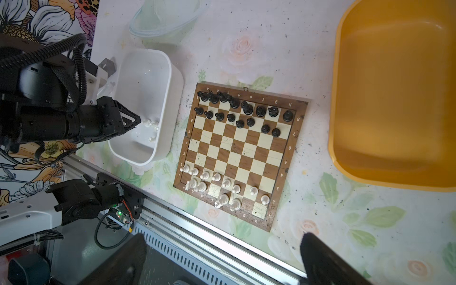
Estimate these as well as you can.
Ignoring sideways offset, the yellow tray located at 394,99 is ahead of the fingertips along the tool axis by 196 mm.
In the wrist camera view, aligning the jaws with the yellow tray located at 394,99 takes a move of 274 mm right and 43 mm up.
